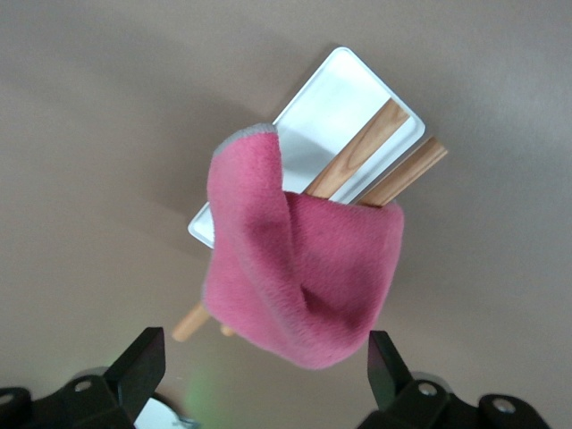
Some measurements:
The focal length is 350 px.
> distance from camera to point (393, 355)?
I'd say 12.7 cm.
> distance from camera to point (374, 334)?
I'd say 14.4 cm.
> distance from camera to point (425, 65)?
I'd say 28.2 cm.
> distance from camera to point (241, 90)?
I'd say 30.3 cm.
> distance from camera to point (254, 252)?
I'd say 17.9 cm.
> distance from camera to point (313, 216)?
I'd say 20.2 cm.
